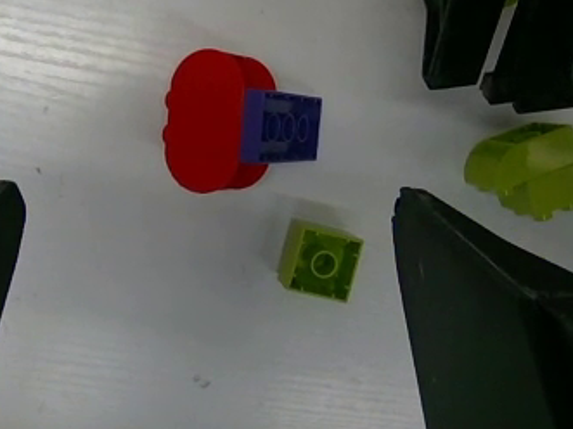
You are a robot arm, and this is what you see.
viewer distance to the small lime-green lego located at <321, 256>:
0.337 m
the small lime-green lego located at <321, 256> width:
0.036 m
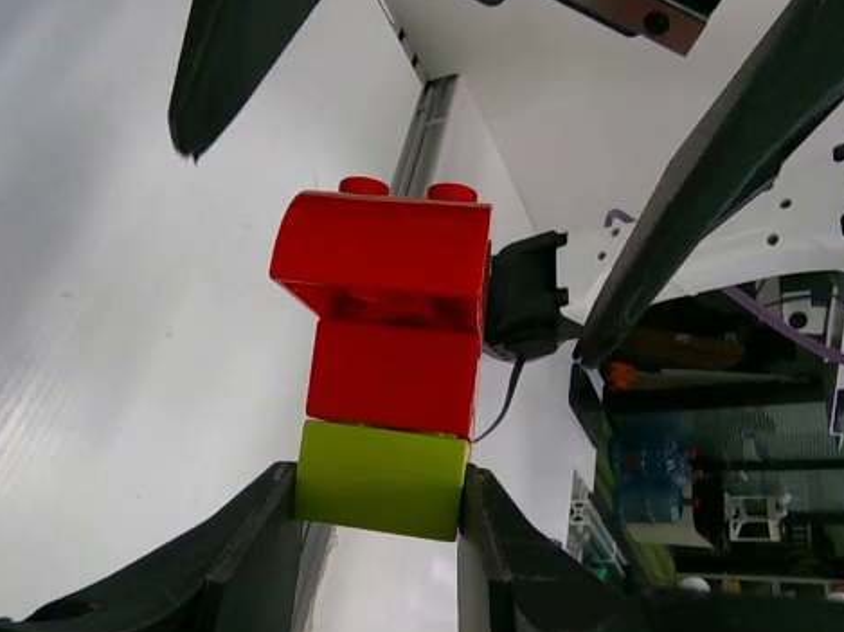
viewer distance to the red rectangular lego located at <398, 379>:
0.128 m
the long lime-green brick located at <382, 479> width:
0.018 m
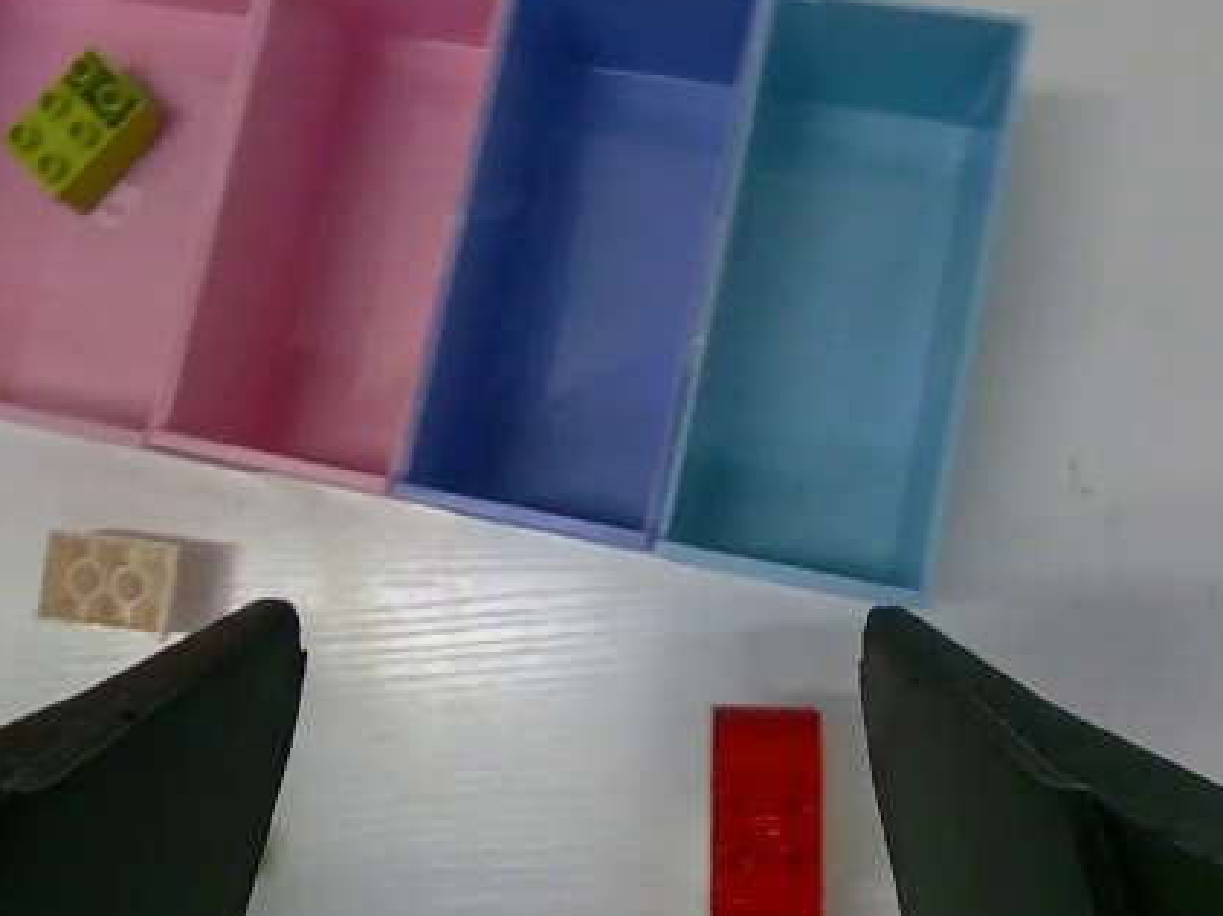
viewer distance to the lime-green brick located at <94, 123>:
0.396 m
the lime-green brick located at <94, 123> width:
0.048 m
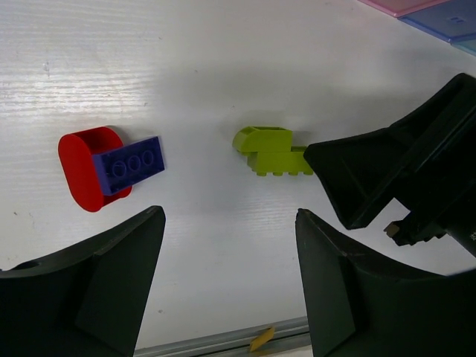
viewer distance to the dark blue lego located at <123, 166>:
0.227 m
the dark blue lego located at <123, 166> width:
0.031 m
